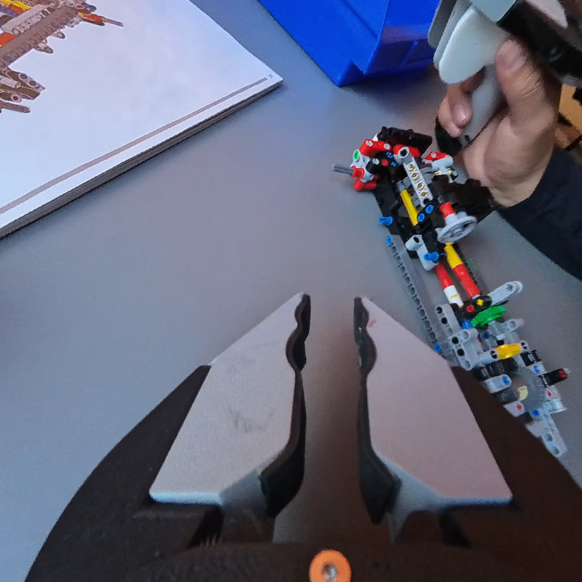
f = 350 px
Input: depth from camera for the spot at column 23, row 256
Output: ~15.8 centimetres
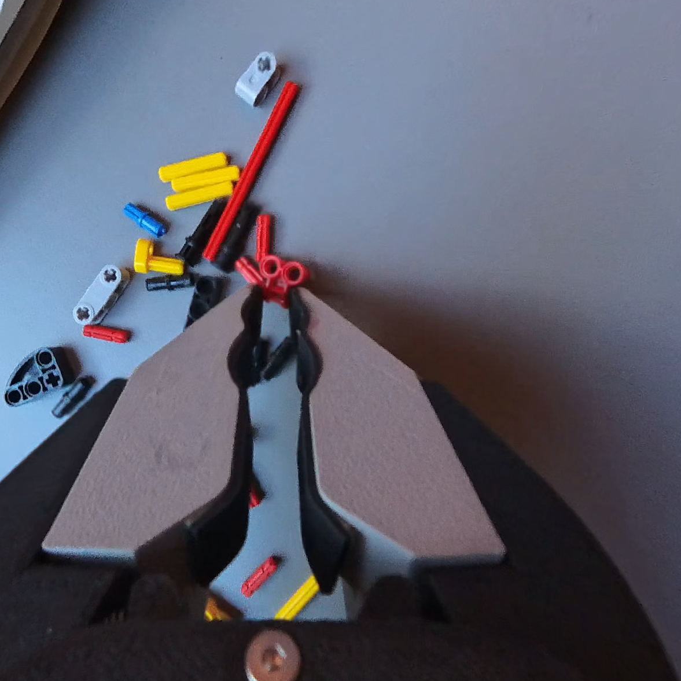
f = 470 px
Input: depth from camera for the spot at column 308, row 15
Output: ~15.2 centimetres
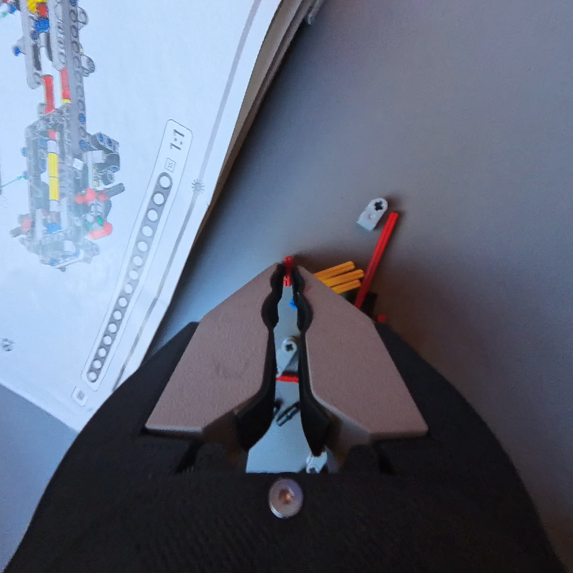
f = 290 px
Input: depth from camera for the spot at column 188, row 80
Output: ~11.5 centimetres
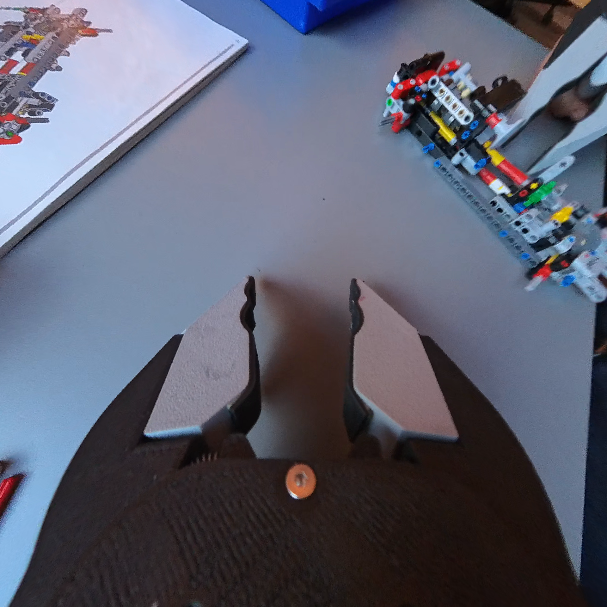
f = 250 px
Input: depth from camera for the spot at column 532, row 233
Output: ~19.9 centimetres
